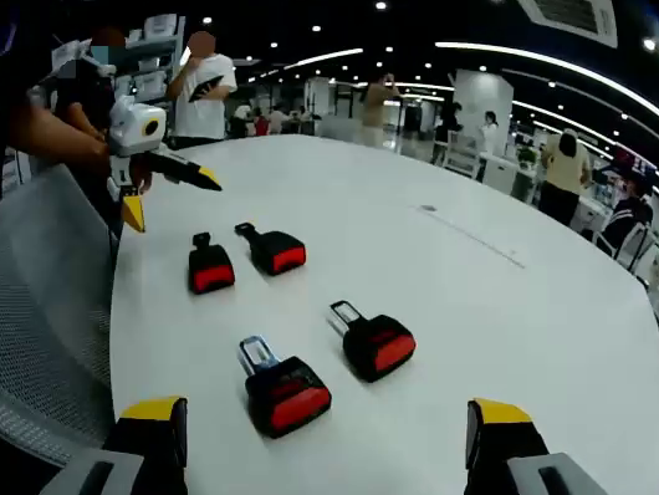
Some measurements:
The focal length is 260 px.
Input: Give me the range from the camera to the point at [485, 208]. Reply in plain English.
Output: About 0.638 metres.
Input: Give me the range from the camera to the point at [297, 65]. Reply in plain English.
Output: About 5.463 metres.
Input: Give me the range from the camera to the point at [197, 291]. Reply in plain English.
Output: About 0.268 metres.
